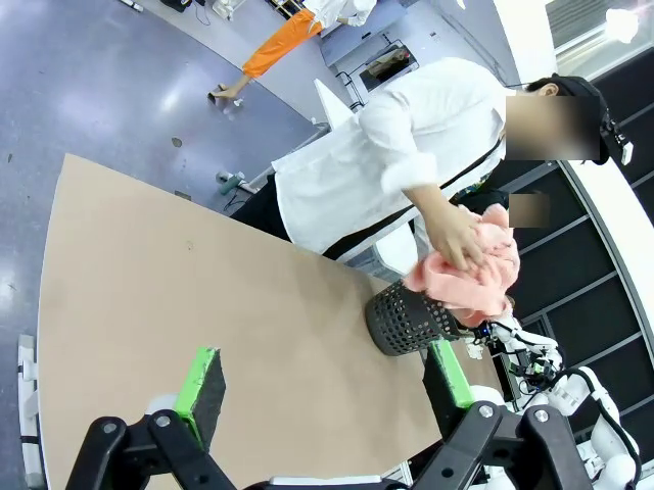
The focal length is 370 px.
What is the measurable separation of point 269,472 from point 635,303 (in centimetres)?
424.0

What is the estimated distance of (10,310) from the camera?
36.44 inches

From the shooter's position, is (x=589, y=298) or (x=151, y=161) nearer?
(x=151, y=161)

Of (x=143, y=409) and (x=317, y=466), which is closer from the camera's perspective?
(x=143, y=409)

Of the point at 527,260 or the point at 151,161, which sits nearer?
the point at 151,161

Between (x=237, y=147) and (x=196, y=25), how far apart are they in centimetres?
159.4

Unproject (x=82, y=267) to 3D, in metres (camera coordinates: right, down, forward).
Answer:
(-0.336, 0.023, 0.434)

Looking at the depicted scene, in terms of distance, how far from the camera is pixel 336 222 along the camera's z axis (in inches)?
35.72

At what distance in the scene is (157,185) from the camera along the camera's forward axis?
1805 mm

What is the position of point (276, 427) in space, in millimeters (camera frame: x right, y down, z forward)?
(-86, 305, 589)

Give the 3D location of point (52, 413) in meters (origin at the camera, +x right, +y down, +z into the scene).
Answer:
(-0.313, 0.187, 0.311)

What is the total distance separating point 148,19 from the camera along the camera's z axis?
236.0 cm

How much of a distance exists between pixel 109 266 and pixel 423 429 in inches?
38.30

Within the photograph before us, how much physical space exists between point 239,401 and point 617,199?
4.352 metres

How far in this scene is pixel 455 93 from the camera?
72.8cm

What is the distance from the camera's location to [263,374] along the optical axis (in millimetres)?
630

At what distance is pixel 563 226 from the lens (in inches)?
144.83

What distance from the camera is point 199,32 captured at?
2.974 m

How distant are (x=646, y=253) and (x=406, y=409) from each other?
3755mm

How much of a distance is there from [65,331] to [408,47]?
6.532 metres

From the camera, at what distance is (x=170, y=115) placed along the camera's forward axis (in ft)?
6.959

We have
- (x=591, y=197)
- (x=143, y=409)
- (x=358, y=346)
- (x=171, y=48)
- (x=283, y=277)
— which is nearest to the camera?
(x=143, y=409)

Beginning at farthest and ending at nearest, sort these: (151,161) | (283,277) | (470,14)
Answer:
(470,14), (151,161), (283,277)
